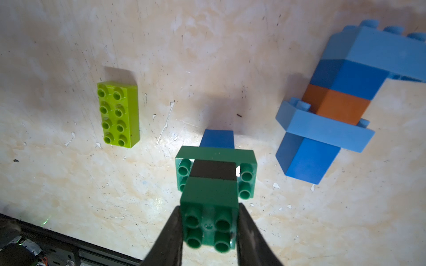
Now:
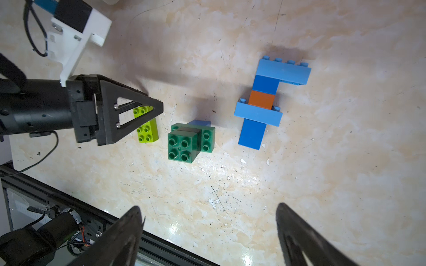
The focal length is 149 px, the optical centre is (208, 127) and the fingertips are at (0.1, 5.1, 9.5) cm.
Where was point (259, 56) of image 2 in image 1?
[337, 22]
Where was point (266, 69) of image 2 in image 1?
[370, 49]
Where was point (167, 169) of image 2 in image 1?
[161, 193]
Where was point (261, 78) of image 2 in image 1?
[354, 67]
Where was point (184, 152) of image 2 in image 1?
[223, 236]
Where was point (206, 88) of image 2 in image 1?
[229, 77]
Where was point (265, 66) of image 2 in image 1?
[371, 43]
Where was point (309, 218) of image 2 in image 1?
[351, 248]
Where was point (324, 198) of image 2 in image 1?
[378, 230]
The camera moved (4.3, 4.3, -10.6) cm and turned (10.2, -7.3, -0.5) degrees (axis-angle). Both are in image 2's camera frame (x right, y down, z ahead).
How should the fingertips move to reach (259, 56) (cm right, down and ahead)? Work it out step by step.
In image 1: (337, 22)
Lens distortion: small
Without the rotation = (337, 22) rotated by (-10.2, 7.3, 0.5) degrees = (358, 49)
Parallax in x = 358 - 259 = 99 px
Pixels from centre = 358 - 208 = 150 px
Depth = (focal length × move right - pixels from centre × move ahead) / parallax = (149 × 4.3 - 150 × (-10.6)) / 99 = (640.7 - (-1590)) / 99 = 2230.7 / 99 = 22.5 cm
Right of the camera ≈ 7.8 cm
Down from the camera ≈ -10.0 cm
Offset = (right, down, depth) - fingertips = (7.8, -10.0, 22.5) - (0.1, 5.1, 9.5) = (7.7, -15.1, 13.0) cm
Between the fingers? no
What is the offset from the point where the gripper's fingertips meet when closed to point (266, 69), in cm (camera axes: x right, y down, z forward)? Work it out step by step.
In image 1: (370, 49)
Lens distortion: small
Without the rotation = (370, 49) rotated by (-10.2, 7.3, 0.5) degrees = (403, 72)
Parallax in x = 403 - 266 = 137 px
Pixels from centre = 403 - 208 = 195 px
Depth = (focal length × move right - pixels from centre × move ahead) / parallax = (149 × 4.3 - 195 × (-10.6)) / 137 = (640.7 - (-2067)) / 137 = 2707.7 / 137 = 19.8 cm
Right of the camera ≈ 7.7 cm
Down from the camera ≈ -7.3 cm
Offset = (right, down, depth) - fingertips = (7.7, -7.3, 19.8) - (0.1, 5.1, 9.5) = (7.6, -12.4, 10.3) cm
Between the fingers? no
